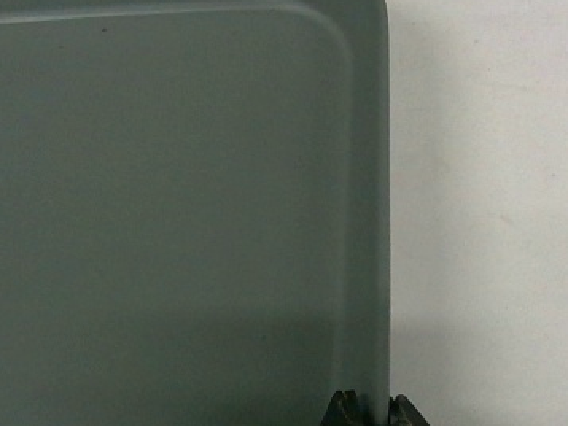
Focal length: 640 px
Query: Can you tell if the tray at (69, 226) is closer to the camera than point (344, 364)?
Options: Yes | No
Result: No
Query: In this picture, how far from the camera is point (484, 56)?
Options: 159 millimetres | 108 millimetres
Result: 159 millimetres
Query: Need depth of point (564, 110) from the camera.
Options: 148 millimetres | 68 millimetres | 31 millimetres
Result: 148 millimetres
